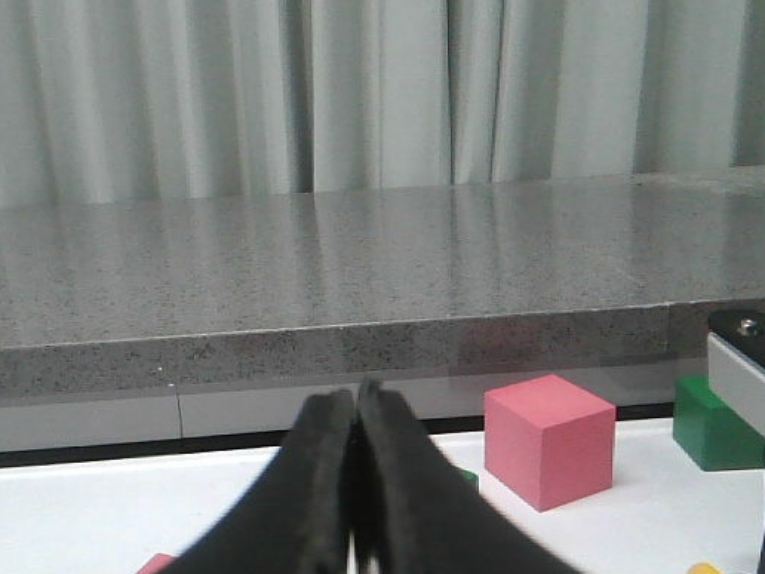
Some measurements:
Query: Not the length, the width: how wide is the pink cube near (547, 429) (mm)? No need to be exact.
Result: around 83 mm
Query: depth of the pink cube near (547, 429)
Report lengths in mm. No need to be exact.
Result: around 454 mm
